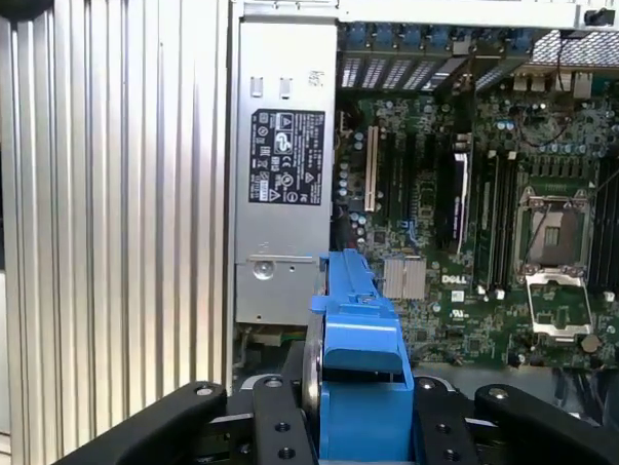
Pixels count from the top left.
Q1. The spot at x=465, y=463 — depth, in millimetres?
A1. 78 mm

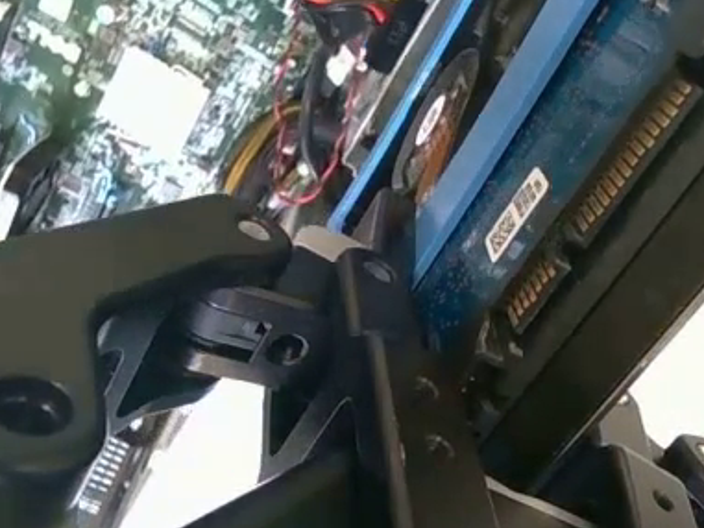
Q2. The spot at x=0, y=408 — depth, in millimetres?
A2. 69 mm

